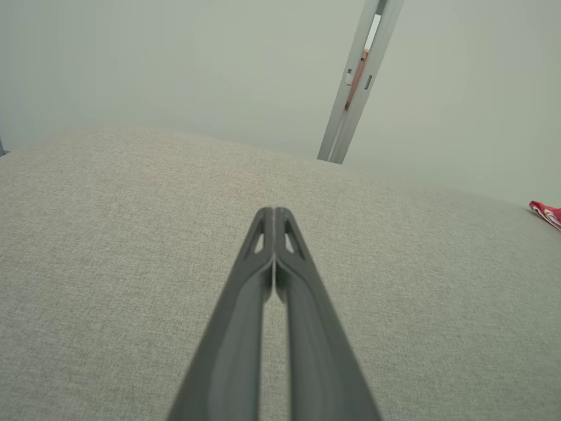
What's the range from the camera to the surface at (x=426, y=330)?
1. 0.517m
2. 0.253m
2

How far does the camera sit from the surface at (x=186, y=41)?
1. 0.683m
2. 0.461m
3. 1.012m
1

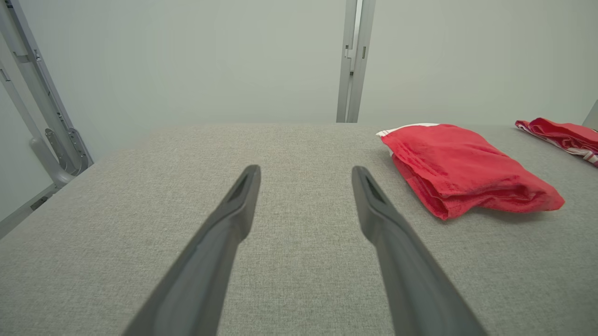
What's the range from the camera to the surface at (x=98, y=319)?
1. 1.726m
2. 0.806m
3. 0.376m
4. 0.175m
4

How far does the camera sit from the surface at (x=245, y=224)?
1. 0.018m
2. 0.084m
3. 0.030m
4. 0.050m
2

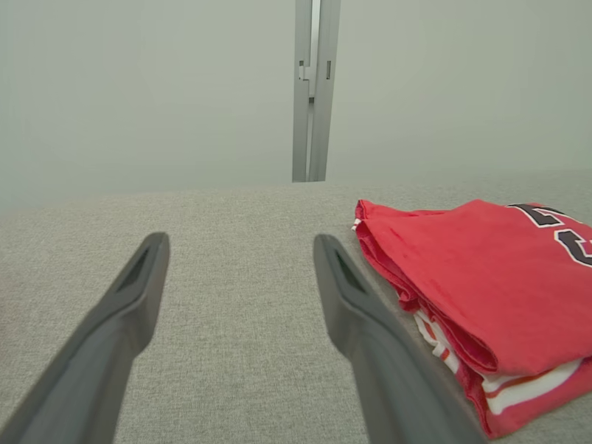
What's the range from the camera to the surface at (x=147, y=158)?
1. 0.768m
2. 0.547m
3. 0.389m
4. 0.277m
1

How far does the camera sit from the surface at (x=48, y=41)?
1. 0.436m
2. 0.622m
2

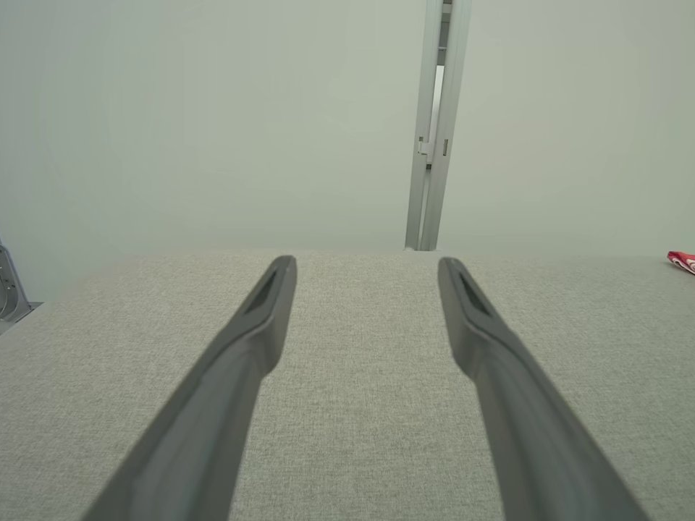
What's the range from the camera to the surface at (x=73, y=293)?
1. 0.140m
2. 0.769m
3. 0.247m
4. 0.435m
4

How far does the camera sit from the surface at (x=190, y=116)?
1. 0.380m
2. 0.736m
3. 0.196m
2

